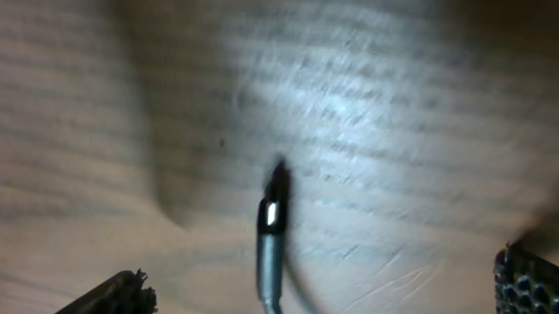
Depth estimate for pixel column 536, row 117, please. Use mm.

About 61mm from the camera.

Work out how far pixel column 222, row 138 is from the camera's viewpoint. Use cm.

Close to 8.1cm.

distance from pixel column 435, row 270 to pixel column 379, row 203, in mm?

I get 30mm.

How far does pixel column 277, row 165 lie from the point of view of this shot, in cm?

8.3cm from the camera.

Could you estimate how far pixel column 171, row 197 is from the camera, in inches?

About 3.9in.

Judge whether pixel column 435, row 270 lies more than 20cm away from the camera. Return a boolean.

False

